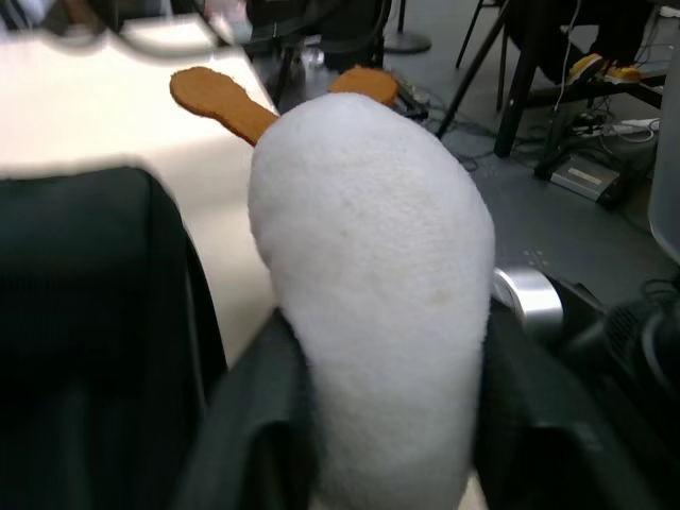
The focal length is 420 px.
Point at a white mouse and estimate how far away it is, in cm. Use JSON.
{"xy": [372, 223], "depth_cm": 6.8}
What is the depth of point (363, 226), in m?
0.067
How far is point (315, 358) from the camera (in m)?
0.066
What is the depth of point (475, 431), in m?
0.067
